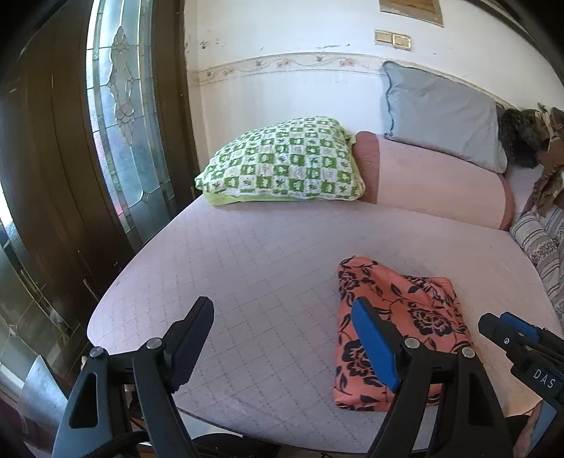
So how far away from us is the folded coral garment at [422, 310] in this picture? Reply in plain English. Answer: The estimated depth of the folded coral garment at [422, 310] from the camera is 287 mm.
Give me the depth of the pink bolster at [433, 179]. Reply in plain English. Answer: The camera sees the pink bolster at [433, 179] at a depth of 627 mm.
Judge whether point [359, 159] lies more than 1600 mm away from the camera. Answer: No
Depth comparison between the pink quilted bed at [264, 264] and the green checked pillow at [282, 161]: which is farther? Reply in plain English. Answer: When the pink quilted bed at [264, 264] and the green checked pillow at [282, 161] are compared by camera distance, the farther is the green checked pillow.
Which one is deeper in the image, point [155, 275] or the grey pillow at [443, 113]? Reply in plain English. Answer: Between the grey pillow at [443, 113] and point [155, 275], the more distant from the lens is the grey pillow at [443, 113].
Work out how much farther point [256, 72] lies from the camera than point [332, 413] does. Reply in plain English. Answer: Seen from the camera, point [256, 72] lies further off than point [332, 413] by about 615 mm.
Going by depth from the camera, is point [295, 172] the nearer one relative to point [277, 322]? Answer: No
